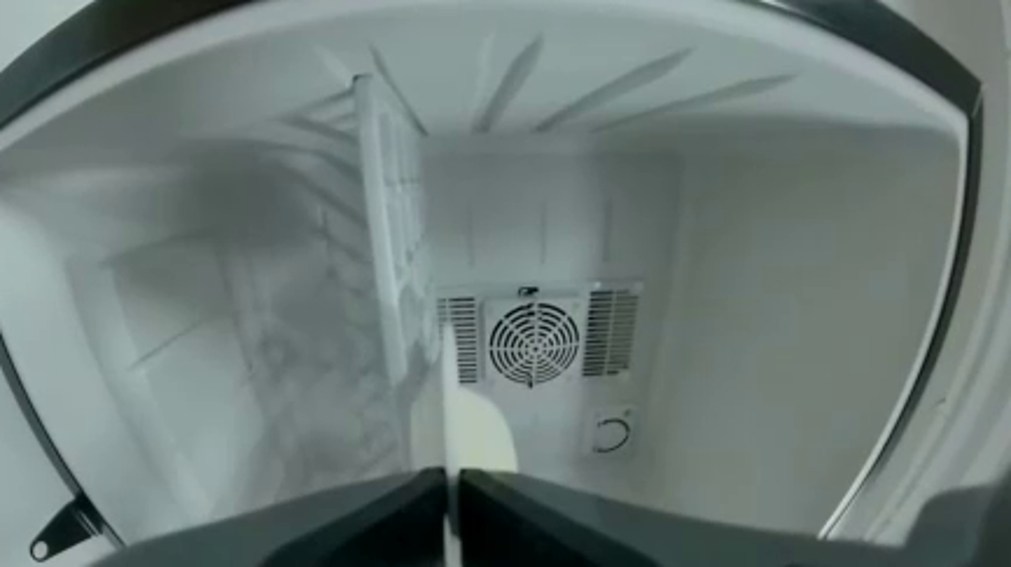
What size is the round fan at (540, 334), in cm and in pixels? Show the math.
Actual size ≈ 8.0 cm
Edge pixels: (506, 377), (562, 308)
Apparent size = √((562 - 506)² + (377 - 308)²) = 89 px
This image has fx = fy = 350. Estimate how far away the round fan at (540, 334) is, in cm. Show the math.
Depth = focal length × actual size / apparent size = 350 × 8.0 / 89 = 31.5 cm
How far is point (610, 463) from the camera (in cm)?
35.6
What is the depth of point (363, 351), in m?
0.314
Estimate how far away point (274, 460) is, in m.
0.295
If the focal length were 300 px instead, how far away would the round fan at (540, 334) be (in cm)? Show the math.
Depth = focal length × actual size / apparent size = 300 × 8.0 / 89 = 27.0 cm
